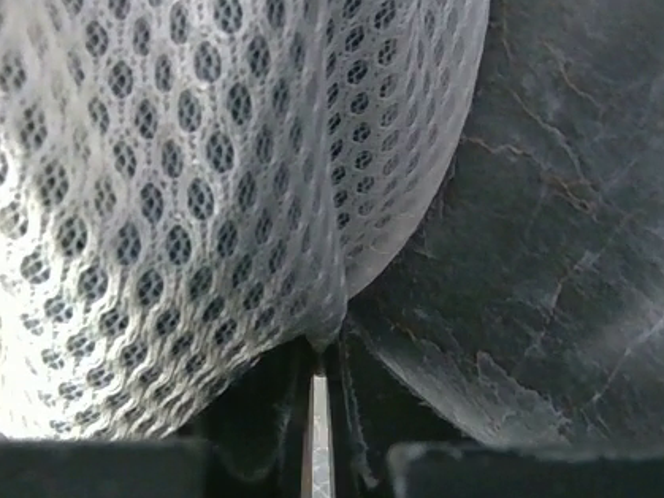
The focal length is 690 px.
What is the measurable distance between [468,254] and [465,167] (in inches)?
0.65

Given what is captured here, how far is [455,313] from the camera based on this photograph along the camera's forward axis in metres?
0.135

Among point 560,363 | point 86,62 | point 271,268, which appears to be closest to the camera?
point 86,62

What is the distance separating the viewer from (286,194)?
9.8 cm

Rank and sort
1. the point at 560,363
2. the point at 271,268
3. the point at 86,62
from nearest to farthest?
the point at 86,62, the point at 271,268, the point at 560,363

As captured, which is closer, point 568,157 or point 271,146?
point 271,146

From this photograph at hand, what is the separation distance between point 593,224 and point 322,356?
0.165 ft

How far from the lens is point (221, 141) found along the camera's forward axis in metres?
0.088

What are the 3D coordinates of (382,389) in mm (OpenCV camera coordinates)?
(7, 19, 95)

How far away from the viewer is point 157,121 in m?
0.086

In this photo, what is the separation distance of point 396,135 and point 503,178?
24 millimetres

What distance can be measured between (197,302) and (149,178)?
19 mm

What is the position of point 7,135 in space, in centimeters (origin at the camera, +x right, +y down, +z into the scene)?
(-3.7, -1.3, 7.8)

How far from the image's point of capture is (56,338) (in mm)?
92

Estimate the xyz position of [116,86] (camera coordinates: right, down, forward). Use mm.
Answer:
(-26, -20, 83)

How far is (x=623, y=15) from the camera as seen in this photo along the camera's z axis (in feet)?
0.347

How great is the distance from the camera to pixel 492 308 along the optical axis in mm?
130

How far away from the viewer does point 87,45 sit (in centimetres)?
8.1

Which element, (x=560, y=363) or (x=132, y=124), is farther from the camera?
(x=560, y=363)

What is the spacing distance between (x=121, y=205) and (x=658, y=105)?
0.265 feet

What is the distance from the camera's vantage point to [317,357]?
112 mm
